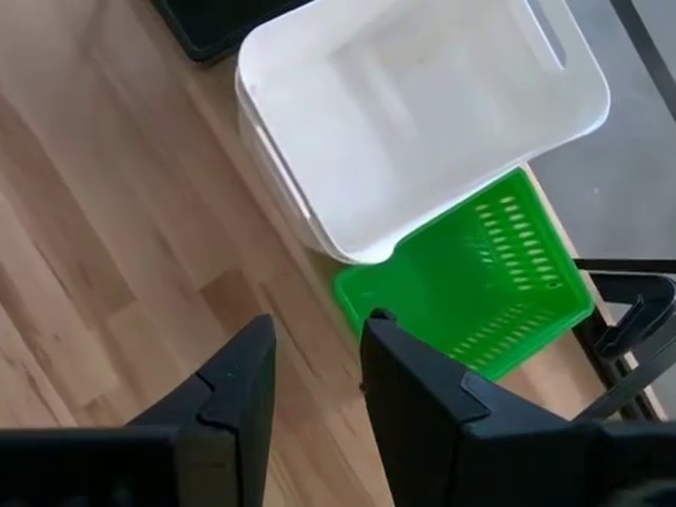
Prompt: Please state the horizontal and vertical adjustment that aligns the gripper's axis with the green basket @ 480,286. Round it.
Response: It's 15 centimeters to the right and 9 centimeters down.

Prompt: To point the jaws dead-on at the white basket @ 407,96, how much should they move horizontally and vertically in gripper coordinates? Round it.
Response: Aligning the claw with the white basket @ 407,96 in the end effector's frame takes 9 centimeters to the right and 5 centimeters up.

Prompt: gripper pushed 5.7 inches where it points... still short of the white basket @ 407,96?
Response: Yes.

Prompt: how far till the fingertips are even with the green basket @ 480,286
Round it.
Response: 23 centimeters along the approach axis.

